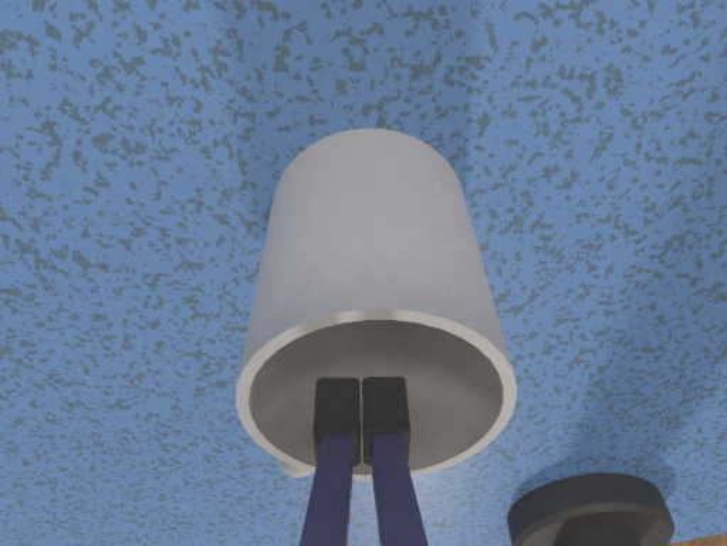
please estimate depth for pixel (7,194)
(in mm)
Roughly 184 millimeters.
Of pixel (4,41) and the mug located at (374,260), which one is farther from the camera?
Pixel (4,41).
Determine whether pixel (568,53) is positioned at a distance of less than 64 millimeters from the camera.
Nope.
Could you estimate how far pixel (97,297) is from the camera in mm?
Roughly 215 millimeters.
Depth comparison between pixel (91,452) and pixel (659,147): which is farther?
Pixel (91,452).
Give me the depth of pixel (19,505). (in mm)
Roughly 317 millimeters.
